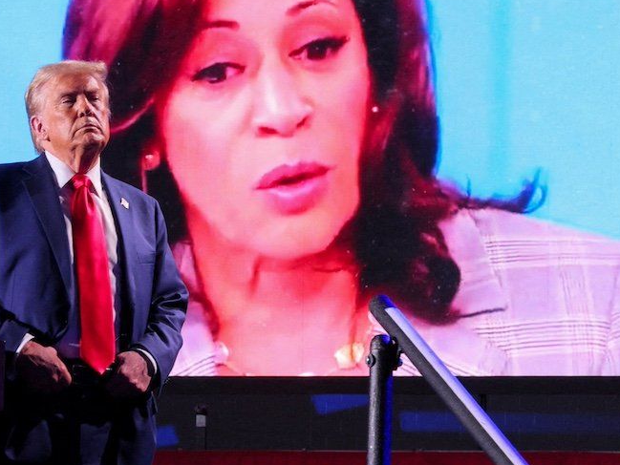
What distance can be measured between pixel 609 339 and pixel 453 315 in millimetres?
647

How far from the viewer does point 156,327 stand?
5.89m

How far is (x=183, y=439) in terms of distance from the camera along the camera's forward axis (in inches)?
754

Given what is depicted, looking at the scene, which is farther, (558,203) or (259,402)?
(259,402)

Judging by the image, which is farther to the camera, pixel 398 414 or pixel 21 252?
pixel 398 414

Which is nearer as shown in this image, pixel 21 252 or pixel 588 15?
pixel 21 252

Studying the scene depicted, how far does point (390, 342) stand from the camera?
444cm

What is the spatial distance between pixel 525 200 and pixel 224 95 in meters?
1.36

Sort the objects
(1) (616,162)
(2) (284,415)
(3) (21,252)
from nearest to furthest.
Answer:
(3) (21,252)
(1) (616,162)
(2) (284,415)

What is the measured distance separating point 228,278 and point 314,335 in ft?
1.50

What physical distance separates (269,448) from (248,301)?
23.8 feet

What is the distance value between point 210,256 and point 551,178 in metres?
1.46

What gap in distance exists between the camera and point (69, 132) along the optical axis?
6085 mm

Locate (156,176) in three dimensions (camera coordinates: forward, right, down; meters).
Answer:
(12.23, -0.64, -0.23)

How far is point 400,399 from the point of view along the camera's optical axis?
19.2 metres

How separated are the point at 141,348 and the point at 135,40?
6.77 metres

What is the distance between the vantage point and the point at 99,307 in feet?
18.8

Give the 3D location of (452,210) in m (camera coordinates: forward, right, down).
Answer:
(11.94, 0.58, -0.09)

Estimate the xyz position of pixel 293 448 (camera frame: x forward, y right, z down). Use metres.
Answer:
(19.16, -0.11, 1.41)

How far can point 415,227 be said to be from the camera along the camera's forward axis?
12.0m

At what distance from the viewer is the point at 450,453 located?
13.3m

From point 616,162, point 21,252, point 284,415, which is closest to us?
point 21,252

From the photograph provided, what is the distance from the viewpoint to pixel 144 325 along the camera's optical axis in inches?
231
